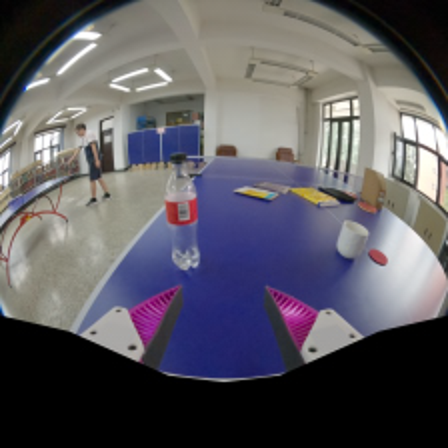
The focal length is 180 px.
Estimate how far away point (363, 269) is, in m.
0.358
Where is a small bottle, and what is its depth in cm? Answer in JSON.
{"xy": [181, 201], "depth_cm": 30.0}
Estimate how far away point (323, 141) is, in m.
4.998
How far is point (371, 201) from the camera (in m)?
0.904
